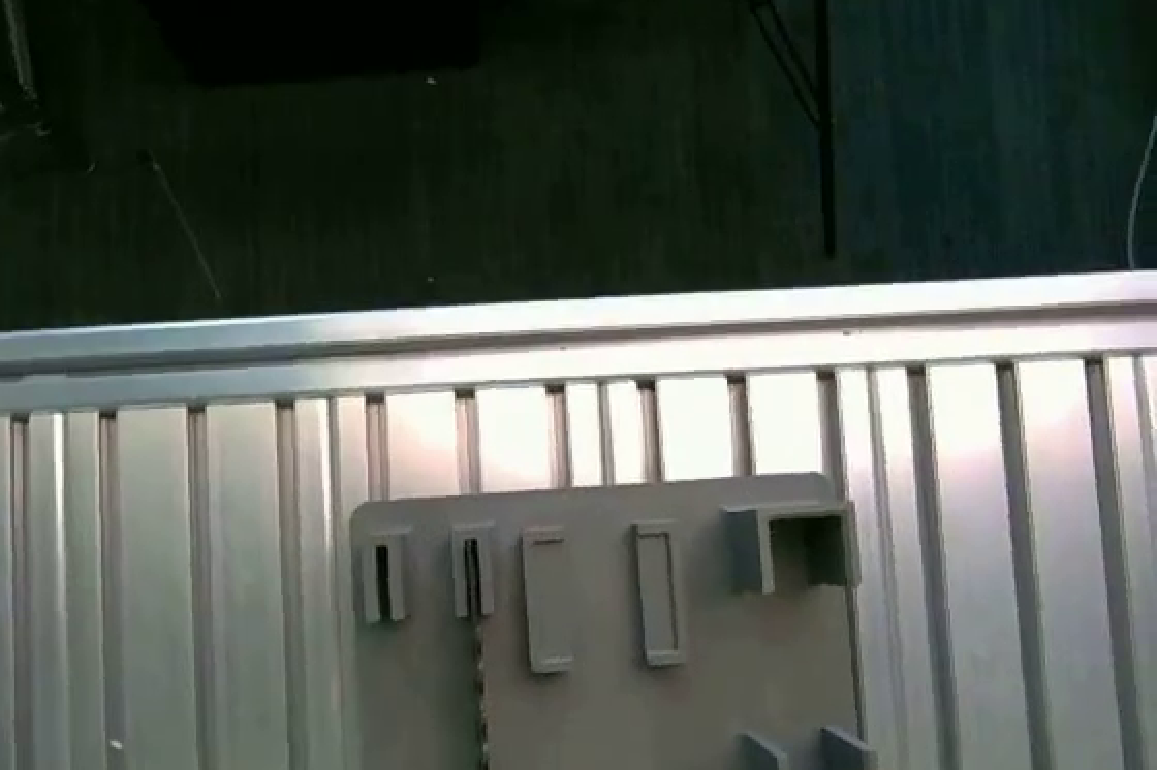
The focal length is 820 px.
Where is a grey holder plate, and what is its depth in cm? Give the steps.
Position in the image: (668, 653)
Opposite edges: (365, 735), (855, 702)
Apparent span = sqrt((855 - 365)^2 + (735 - 702)^2) = 491 px
Actual span ≈ 20.8 cm
Depth = focal length * actual span / apparent span = 820 * 20.8 / 491 = 34.7 cm
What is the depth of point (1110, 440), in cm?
35.9
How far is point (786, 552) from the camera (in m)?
0.349
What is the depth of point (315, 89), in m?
1.200
